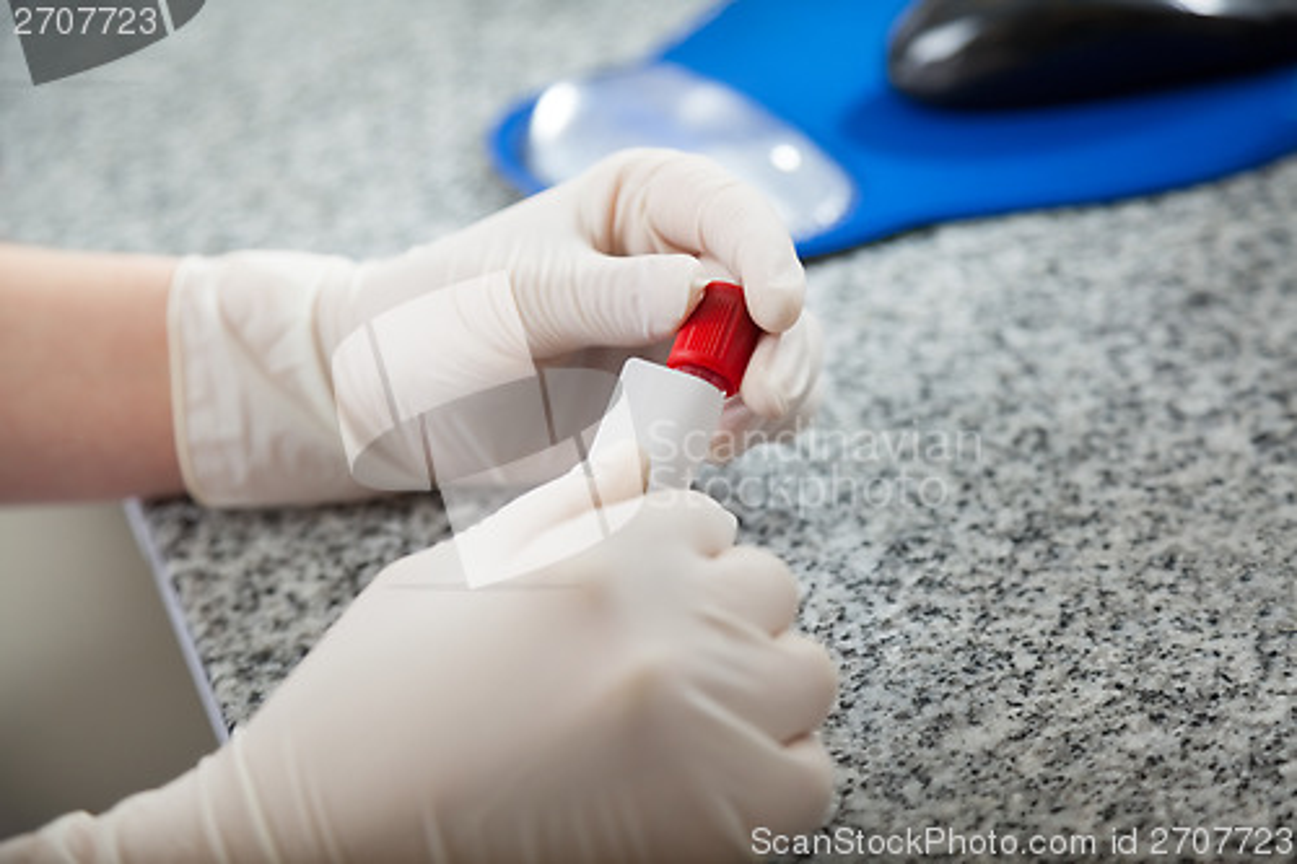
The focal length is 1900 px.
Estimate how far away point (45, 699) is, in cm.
54.4
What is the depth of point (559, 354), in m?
0.509
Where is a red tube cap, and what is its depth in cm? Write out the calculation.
Position in the image: (717, 338)
Edges: (709, 382), (730, 284)
Apparent size = √((730 - 709)² + (382 - 284)²) = 100 px
Real size ≈ 2.4 cm
Distance from the camera = focal length × real size / apparent size = 1900 × 2.4 / 100 = 45.6 cm
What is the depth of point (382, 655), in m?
0.413
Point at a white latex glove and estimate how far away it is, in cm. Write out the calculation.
Position in the image: (475, 328)
Edges: (175, 395), (792, 245)
Apparent size = √((792 - 175)² + (395 - 245)²) = 635 px
Real size ≈ 17.1 cm
Distance from the camera = focal length × real size / apparent size = 1900 × 17.1 / 635 = 51.2 cm
